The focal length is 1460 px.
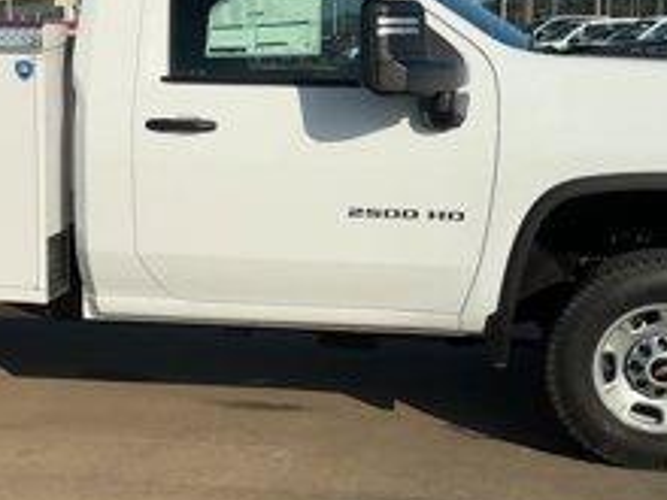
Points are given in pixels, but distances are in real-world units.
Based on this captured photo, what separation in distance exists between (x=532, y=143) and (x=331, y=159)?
2.42 feet

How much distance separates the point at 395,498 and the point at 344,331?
2.59 ft

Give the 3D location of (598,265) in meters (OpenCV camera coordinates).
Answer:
(1.02, 0.06, 5.79)

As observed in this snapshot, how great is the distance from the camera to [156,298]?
19.1 ft

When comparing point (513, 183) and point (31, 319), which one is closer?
point (513, 183)

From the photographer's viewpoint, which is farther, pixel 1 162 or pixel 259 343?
pixel 259 343

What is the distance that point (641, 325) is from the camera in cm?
568

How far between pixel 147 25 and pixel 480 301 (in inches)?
65.3

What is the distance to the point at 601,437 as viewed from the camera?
18.5ft

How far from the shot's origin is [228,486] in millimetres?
5377

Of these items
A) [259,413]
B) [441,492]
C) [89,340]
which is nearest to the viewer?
[441,492]

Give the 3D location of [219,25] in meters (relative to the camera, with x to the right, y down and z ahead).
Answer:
(-0.44, -0.87, 5.64)

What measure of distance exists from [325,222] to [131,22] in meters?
1.07

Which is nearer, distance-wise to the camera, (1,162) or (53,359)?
(1,162)

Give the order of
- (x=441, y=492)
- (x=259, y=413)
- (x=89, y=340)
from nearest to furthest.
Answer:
(x=441, y=492)
(x=259, y=413)
(x=89, y=340)

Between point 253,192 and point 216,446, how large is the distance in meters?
1.07

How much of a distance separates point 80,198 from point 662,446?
2.41 m

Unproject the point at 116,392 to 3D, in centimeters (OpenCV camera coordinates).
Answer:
(-99, 65, 665)

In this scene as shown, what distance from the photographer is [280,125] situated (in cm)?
553

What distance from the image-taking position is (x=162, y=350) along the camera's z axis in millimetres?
7472

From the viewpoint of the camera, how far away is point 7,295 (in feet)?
19.0

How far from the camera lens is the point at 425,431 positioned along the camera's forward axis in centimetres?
617

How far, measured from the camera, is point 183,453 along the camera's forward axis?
5.76 metres
